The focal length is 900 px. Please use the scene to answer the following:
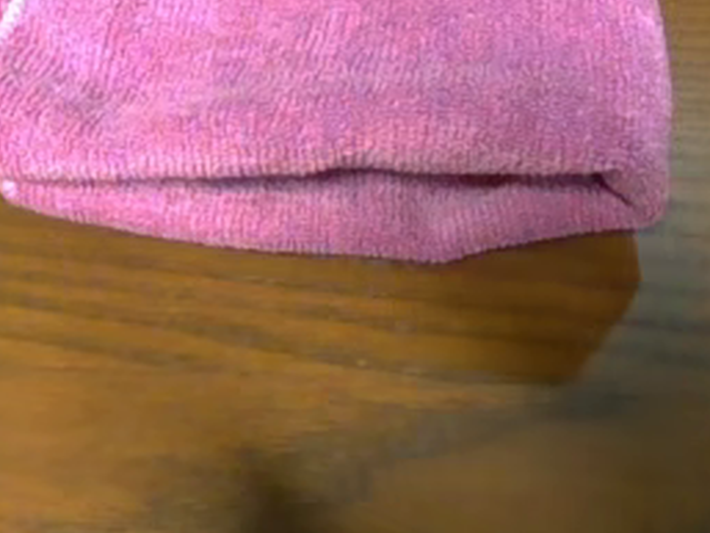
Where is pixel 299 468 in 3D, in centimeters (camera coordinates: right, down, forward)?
(-1.1, 4.1, 18.2)

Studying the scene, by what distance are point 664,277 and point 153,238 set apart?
11.5 centimetres

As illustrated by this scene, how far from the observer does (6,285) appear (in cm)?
20.8

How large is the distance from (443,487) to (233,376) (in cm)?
5.0

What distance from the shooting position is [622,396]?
0.599ft

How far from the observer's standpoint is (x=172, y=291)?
0.203m

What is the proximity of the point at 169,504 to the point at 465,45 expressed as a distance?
0.110 meters

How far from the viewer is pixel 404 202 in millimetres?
185

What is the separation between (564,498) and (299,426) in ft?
0.180

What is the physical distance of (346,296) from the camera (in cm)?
19.8

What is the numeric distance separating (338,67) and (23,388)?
98 millimetres

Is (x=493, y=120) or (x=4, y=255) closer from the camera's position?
(x=493, y=120)

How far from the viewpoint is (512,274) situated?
7.77 inches

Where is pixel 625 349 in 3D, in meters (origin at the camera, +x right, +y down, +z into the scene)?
(0.056, 0.017, 0.187)

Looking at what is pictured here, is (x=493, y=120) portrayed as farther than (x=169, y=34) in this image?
No

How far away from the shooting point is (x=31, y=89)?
188 millimetres

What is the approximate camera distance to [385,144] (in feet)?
0.568

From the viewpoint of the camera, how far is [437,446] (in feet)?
0.595

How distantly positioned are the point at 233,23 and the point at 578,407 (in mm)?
108

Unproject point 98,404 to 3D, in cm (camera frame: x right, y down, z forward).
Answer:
(-5.6, 3.0, 19.2)

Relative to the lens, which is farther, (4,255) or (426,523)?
(4,255)
